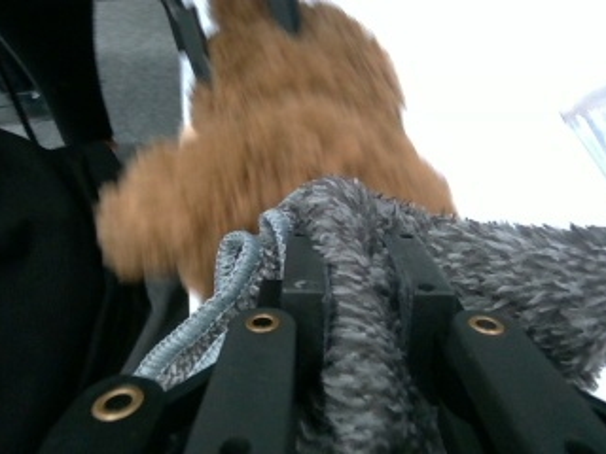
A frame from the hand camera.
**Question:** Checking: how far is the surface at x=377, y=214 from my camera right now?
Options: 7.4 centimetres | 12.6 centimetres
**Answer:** 12.6 centimetres

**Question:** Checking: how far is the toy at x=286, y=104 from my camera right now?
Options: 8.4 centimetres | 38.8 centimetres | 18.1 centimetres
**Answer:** 18.1 centimetres

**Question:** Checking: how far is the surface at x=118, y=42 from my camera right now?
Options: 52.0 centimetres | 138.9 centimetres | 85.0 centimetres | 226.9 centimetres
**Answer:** 138.9 centimetres

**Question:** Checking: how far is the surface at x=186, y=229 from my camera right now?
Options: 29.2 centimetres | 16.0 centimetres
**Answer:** 16.0 centimetres

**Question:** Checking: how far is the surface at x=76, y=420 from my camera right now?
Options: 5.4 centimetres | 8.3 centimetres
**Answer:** 5.4 centimetres

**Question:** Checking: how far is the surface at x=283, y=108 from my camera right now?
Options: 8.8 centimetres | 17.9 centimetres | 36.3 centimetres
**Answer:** 17.9 centimetres

